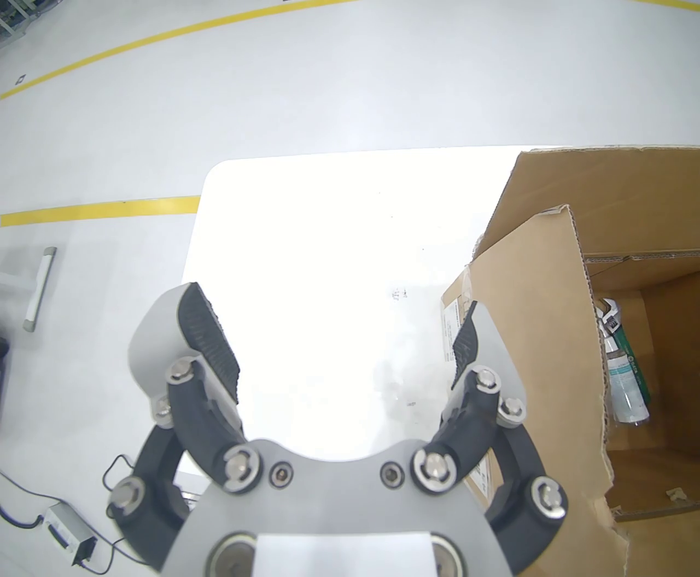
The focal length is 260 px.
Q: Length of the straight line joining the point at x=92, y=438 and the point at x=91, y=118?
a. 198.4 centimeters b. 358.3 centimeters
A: a
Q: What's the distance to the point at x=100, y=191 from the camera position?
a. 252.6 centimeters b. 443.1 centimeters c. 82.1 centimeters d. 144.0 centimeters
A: d
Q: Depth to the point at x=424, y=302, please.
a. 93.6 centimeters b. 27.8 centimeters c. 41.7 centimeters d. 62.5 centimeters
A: c
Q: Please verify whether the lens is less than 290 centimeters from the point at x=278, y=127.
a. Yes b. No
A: a
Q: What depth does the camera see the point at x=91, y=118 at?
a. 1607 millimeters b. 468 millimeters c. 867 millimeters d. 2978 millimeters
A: a
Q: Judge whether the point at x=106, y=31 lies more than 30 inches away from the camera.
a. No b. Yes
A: b
